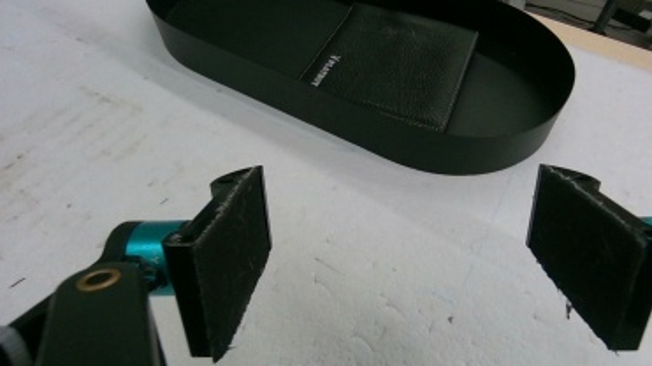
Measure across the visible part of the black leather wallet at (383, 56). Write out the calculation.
Actual size ≈ 9.0 cm
Edge pixels: (334, 39), (460, 83)
Apparent size = √((460 - 334)² + (83 - 39)²) = 133 px
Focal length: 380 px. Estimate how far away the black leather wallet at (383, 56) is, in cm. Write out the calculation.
Distance from the camera = focal length · actual size / apparent size = 380 · 9.0 / 133 = 25.7 cm
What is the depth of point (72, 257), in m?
0.167
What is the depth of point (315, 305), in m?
0.163
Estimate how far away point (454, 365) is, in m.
0.153
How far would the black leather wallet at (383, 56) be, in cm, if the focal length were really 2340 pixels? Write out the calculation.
Distance from the camera = focal length · actual size / apparent size = 2340 · 9.0 / 133 = 158.3 cm
